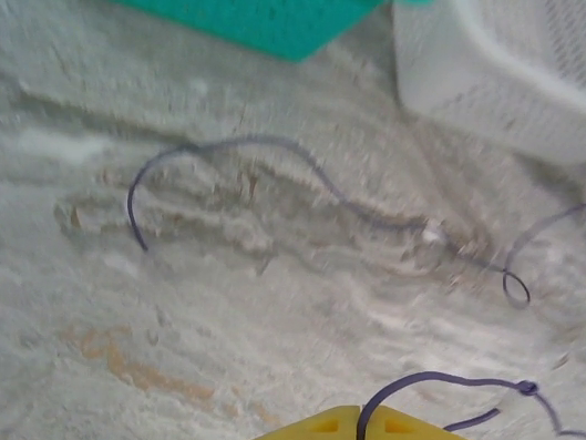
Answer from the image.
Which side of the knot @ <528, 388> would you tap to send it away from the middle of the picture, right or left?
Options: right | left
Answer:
left
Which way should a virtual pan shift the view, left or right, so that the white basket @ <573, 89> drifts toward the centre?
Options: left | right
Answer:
right
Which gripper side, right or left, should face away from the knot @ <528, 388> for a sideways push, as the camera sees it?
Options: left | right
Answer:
left
